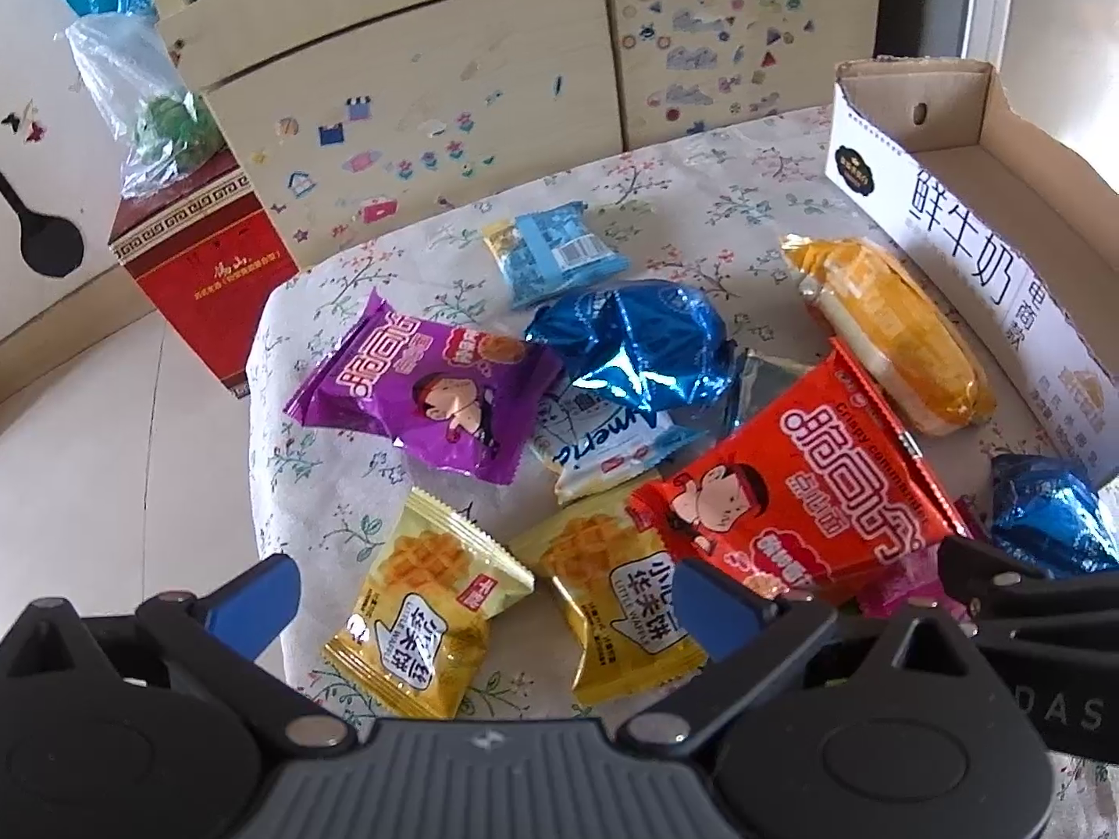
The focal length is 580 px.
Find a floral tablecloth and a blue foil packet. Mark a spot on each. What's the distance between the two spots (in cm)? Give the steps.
Floral tablecloth: pixel (650, 204), depth ≈ 35.9 cm
Blue foil packet: pixel (639, 339), depth ≈ 22.2 cm
Offset in the image plane ≈ 12.3 cm
Depth offset = 35.9 - 22.2 = 13.7 cm
Distance = √(offset in the image plane² + depth offset²) = √(12.3² + 13.7²) = 18.4 cm
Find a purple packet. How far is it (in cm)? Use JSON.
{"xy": [429, 385], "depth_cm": 25.1}
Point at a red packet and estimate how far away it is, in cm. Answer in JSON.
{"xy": [794, 491], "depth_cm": 18.0}
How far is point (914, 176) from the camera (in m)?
0.246
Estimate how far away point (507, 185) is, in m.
0.409
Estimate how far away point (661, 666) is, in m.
0.195
